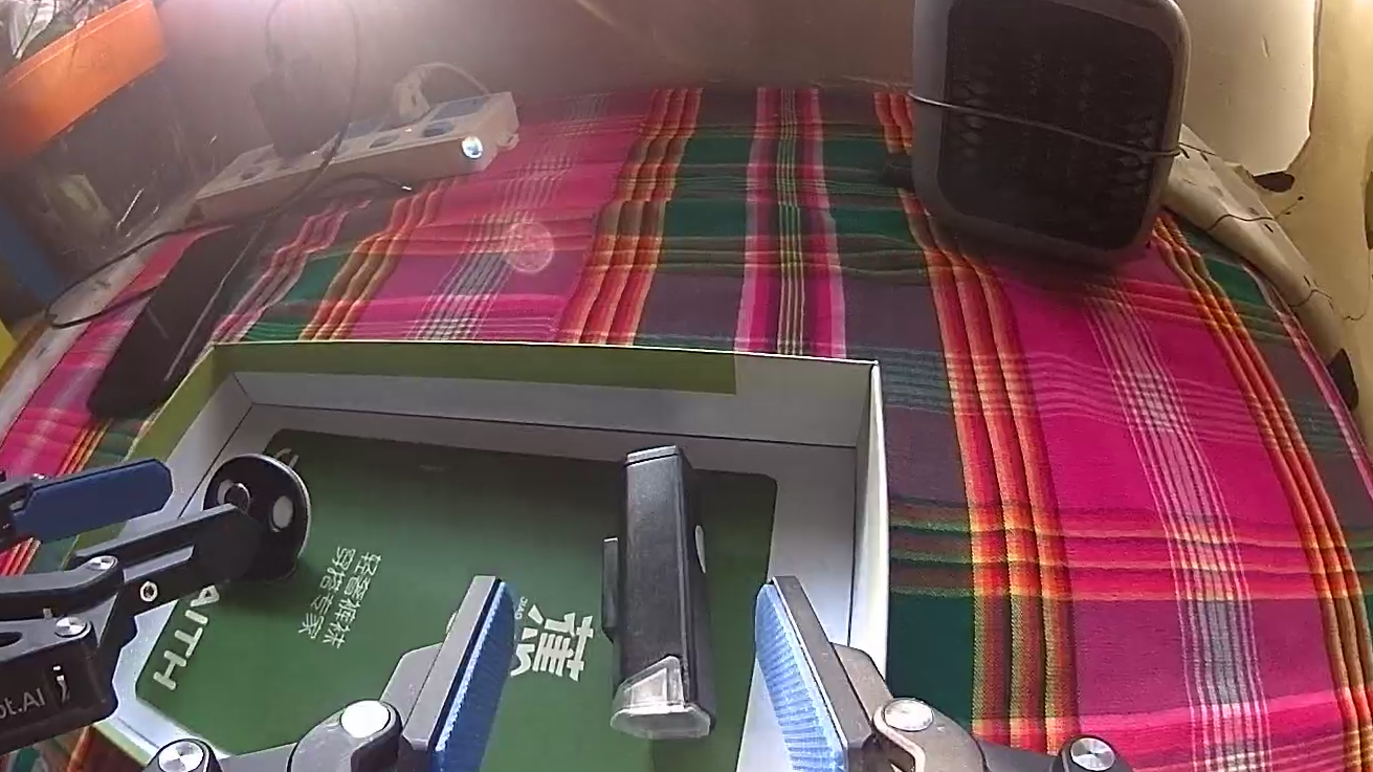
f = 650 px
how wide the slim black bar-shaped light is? ~2.1 cm
